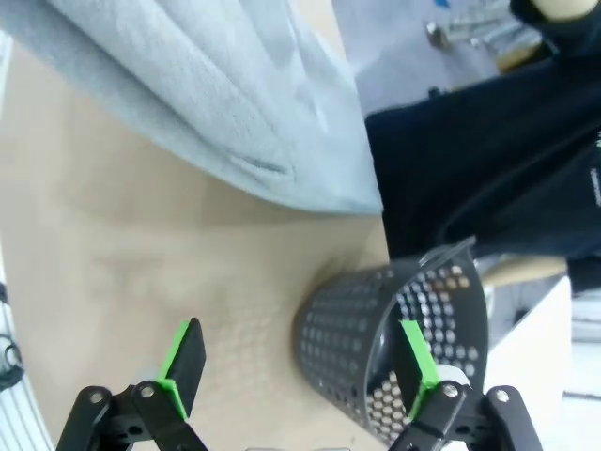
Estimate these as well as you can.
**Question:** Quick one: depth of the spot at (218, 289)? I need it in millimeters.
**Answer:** 426 millimeters

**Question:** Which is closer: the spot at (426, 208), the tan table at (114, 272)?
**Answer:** the tan table at (114, 272)

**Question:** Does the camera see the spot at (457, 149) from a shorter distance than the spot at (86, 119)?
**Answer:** no

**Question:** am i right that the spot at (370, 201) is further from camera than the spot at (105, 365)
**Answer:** yes

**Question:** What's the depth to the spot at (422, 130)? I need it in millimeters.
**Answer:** 534 millimeters

